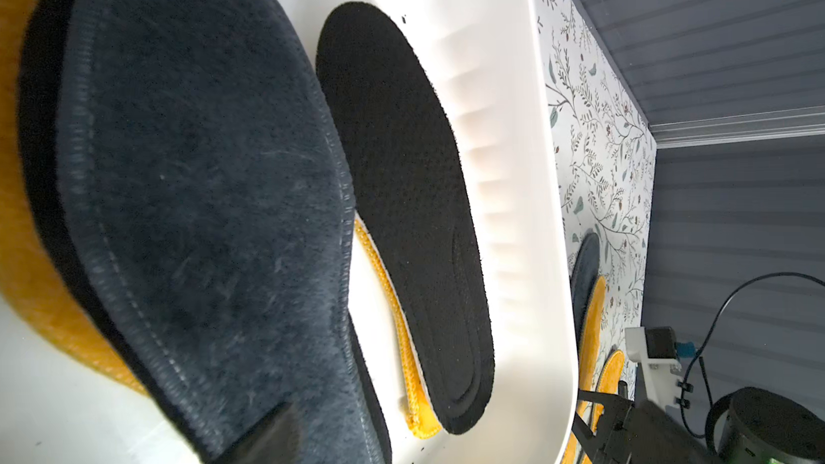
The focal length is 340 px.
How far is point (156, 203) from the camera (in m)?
0.10
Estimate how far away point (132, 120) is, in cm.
9.8
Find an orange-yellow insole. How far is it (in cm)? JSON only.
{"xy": [615, 362], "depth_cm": 55.1}
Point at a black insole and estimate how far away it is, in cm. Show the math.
Location: (391, 122)
Opposite edges: (354, 2), (479, 418)
Size in pixels = sqrt((479 - 354)**2 + (418 - 2)**2) = 434 px
Physical size ~ 23.4 cm
Distance = focal length * physical size / size in pixels = 340 * 23.4 / 434 = 18.3 cm
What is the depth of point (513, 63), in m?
0.19
